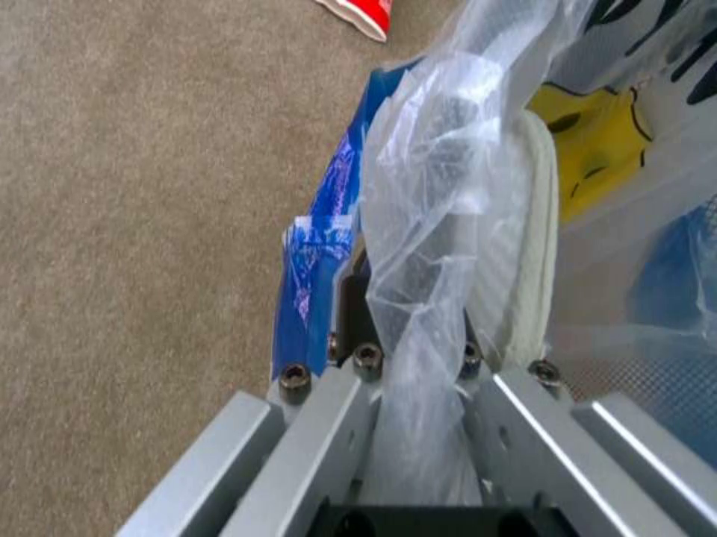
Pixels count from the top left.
The surface at column 214, row 231 lies at roughly 40.5 cm from the camera.
Looking at the surface at column 224, row 56 and the surface at column 21, row 133, the one further back is the surface at column 224, row 56.
From the viewpoint of this photo, the surface at column 312, row 104 is 48.9 cm away.
As far as I can tell, the surface at column 22, row 394 is 31.8 cm from the camera.
The surface at column 163, row 378 is at a depth of 34.8 cm.
